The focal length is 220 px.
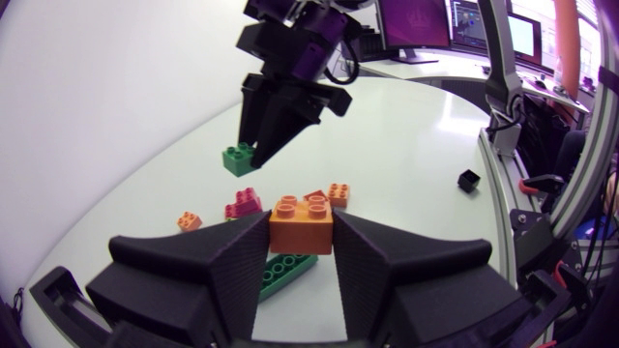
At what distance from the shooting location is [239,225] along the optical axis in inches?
3.05

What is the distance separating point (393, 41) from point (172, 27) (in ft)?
3.694

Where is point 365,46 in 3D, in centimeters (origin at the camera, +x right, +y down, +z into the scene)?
(41.6, -69.7, 122.1)

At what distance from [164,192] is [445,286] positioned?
0.526 meters

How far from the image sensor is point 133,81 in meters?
0.510

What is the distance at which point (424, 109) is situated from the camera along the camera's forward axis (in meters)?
0.576

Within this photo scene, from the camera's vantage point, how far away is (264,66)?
0.744ft

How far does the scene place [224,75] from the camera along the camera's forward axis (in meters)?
0.832

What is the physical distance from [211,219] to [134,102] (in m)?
0.494

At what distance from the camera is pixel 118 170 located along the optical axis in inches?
20.17

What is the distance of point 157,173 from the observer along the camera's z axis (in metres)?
0.513

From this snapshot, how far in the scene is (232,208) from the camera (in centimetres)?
34.9

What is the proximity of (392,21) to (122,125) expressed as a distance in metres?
1.370

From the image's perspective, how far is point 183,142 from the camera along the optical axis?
65.6cm

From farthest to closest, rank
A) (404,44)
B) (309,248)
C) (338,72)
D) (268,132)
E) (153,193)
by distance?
(338,72), (404,44), (153,193), (268,132), (309,248)

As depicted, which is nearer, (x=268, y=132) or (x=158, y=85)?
(x=268, y=132)

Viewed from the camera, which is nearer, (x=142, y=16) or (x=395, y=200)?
(x=395, y=200)

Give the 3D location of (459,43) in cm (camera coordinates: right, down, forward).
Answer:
(120.2, -84.7, 115.1)

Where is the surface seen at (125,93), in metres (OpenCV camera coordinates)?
(-0.531, -0.195, 0.493)

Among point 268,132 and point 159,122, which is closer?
point 268,132

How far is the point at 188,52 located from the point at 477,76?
1.440 meters

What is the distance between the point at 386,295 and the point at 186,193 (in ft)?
1.516

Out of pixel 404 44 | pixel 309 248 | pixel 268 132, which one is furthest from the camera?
pixel 404 44
